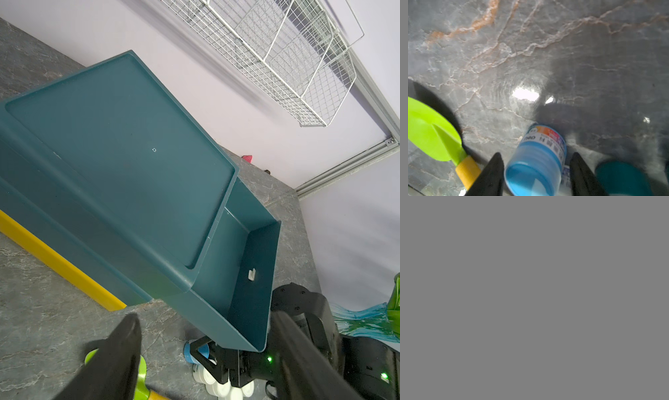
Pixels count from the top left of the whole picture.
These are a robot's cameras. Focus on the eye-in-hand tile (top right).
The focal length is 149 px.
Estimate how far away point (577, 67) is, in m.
0.089
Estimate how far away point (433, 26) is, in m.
0.120
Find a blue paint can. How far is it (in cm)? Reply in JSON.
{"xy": [535, 173], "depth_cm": 8.3}
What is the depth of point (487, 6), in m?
0.097
